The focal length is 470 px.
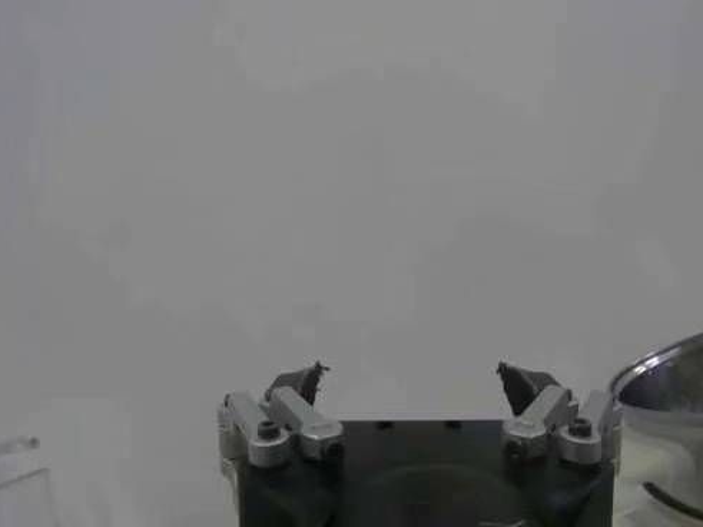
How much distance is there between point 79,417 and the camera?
65.3cm

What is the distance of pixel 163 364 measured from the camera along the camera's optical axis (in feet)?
2.146

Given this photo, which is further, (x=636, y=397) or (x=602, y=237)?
(x=602, y=237)

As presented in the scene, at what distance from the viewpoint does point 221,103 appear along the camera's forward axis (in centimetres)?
66.0

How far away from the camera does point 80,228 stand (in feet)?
2.140

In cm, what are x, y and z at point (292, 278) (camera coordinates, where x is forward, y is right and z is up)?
(65.4, -7.9, -2.1)

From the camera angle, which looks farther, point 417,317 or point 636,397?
point 417,317

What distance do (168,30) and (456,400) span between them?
2.110 feet

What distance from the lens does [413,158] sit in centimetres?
65.9

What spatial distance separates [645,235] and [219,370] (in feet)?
2.049

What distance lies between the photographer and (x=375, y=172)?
65.8cm

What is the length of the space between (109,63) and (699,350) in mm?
794

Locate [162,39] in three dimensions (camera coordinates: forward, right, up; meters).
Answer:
(0.661, -0.257, 0.306)

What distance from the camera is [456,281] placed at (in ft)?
2.130

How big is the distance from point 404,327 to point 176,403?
0.326m

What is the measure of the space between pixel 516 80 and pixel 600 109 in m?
0.131

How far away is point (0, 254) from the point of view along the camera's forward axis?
0.647 metres

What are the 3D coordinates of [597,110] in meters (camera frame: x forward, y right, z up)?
(0.658, 0.359, 0.222)

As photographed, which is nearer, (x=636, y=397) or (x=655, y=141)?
(x=636, y=397)

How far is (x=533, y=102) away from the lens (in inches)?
26.05

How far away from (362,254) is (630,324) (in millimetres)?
388
